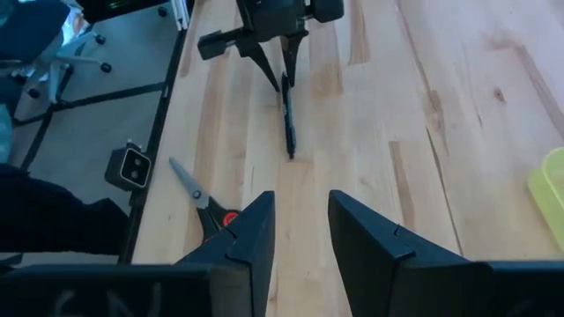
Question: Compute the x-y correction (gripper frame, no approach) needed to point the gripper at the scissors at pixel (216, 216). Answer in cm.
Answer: 8.6 cm to the left and 12.9 cm down, then it's aligned.

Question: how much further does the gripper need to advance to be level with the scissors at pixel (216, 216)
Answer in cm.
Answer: Estimated 19.6 cm.

